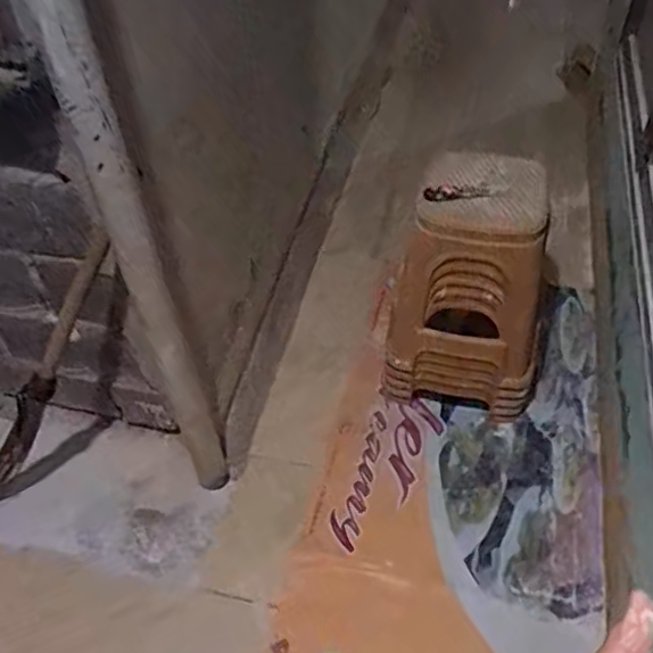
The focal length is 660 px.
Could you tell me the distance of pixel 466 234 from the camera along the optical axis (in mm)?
1411

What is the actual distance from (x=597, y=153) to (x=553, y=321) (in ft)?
2.60

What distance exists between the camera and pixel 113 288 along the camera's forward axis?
4.230 ft

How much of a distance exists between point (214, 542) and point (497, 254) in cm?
90.0

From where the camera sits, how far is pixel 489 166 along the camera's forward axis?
60.12 inches

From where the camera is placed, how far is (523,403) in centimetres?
171.3

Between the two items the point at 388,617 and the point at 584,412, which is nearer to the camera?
the point at 388,617

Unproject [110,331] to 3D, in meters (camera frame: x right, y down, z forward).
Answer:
(-0.462, 0.011, 1.416)

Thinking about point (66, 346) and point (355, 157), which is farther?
point (355, 157)

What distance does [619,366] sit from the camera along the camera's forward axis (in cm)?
161.5

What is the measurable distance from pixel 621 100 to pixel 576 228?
17.34 inches

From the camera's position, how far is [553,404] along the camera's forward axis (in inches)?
68.60

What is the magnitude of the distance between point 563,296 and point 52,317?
1.47m

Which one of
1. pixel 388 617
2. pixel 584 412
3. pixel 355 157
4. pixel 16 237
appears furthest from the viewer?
pixel 355 157

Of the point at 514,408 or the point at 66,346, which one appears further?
the point at 514,408

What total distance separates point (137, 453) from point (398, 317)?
73.9 cm

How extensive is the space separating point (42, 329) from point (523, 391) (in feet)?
3.79

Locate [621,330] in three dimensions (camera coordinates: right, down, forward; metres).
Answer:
(0.756, 0.010, 1.693)

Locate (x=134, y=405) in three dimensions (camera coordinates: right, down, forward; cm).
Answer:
(-46.3, 19.1, 159.6)

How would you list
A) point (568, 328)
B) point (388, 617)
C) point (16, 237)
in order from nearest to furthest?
point (16, 237), point (388, 617), point (568, 328)

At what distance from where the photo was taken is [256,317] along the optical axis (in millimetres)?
1832

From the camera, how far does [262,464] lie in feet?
5.40

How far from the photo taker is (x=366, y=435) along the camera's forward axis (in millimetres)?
1683
